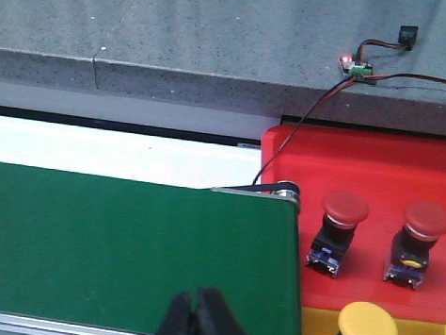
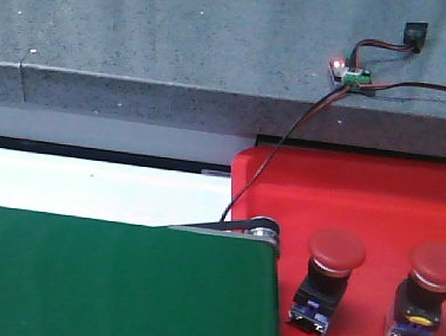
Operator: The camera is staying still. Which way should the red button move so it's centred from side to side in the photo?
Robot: left
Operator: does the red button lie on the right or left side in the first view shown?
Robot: right
